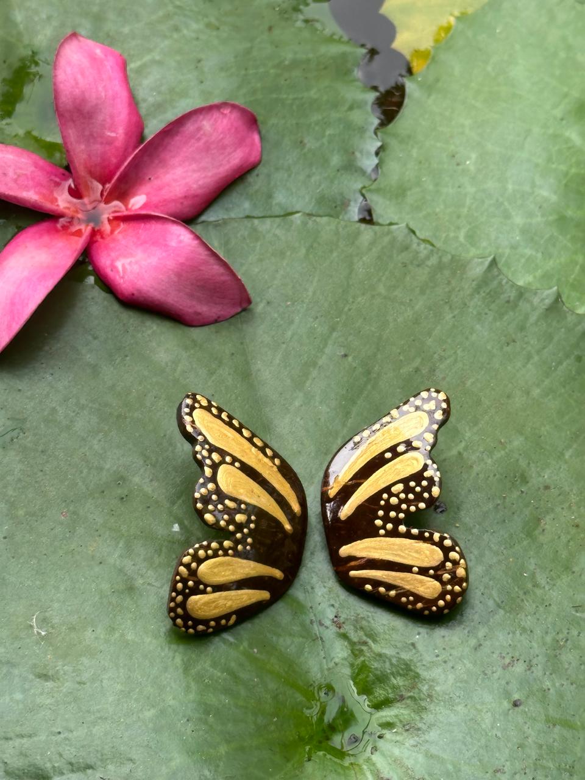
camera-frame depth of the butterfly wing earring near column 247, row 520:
231 mm
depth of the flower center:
265 mm
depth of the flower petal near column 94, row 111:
260 mm
